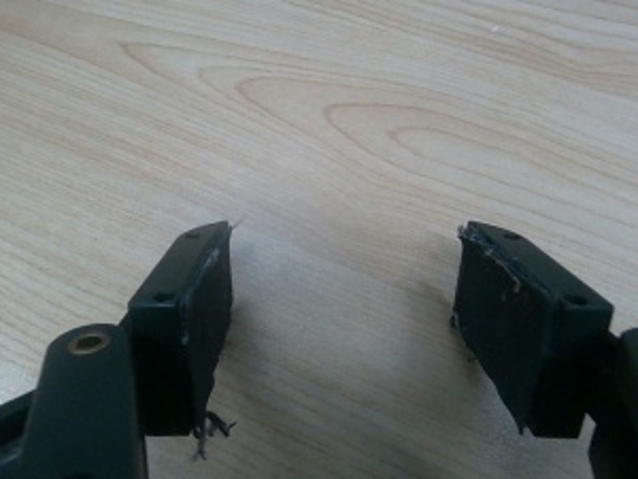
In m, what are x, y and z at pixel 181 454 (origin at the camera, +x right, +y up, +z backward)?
(-0.032, -0.049, -0.105)

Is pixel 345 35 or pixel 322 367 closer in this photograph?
pixel 322 367

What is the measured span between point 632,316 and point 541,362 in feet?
0.208

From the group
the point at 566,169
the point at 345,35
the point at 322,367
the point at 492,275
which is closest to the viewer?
the point at 492,275

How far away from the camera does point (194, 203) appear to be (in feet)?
0.445

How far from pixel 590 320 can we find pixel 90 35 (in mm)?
188

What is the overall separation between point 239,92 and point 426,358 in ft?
0.348

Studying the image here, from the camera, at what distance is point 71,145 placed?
0.479ft

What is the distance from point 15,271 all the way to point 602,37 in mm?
207

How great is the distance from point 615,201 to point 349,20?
0.113 meters

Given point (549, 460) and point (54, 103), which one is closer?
point (549, 460)

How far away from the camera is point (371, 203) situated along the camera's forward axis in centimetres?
13.5

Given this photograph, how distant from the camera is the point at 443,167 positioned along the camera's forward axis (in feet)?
0.463

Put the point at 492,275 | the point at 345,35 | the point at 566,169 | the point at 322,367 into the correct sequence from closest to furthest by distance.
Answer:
1. the point at 492,275
2. the point at 322,367
3. the point at 566,169
4. the point at 345,35

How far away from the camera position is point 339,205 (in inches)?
5.32

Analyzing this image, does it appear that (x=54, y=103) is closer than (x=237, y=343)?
No

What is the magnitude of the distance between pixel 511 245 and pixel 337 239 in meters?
0.053

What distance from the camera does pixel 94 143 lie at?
0.146 m

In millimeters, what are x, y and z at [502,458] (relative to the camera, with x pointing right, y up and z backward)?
(41, -48, -104)

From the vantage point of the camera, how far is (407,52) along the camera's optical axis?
0.170 m

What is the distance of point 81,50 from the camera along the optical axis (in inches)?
6.66

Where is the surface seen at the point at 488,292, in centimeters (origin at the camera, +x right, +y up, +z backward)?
(3.1, -1.0, -8.7)

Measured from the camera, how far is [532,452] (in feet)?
0.343
